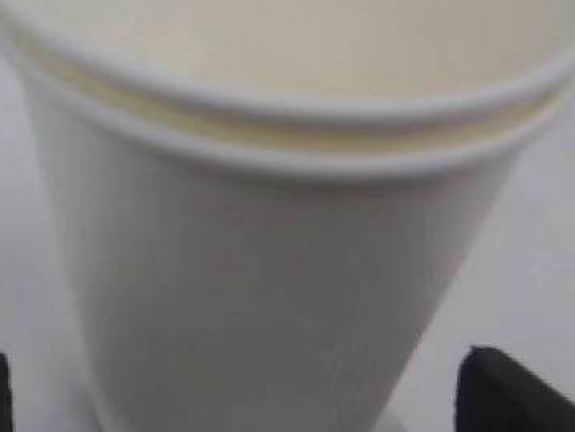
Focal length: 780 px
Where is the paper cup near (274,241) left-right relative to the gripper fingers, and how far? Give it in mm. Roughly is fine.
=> right 3 mm
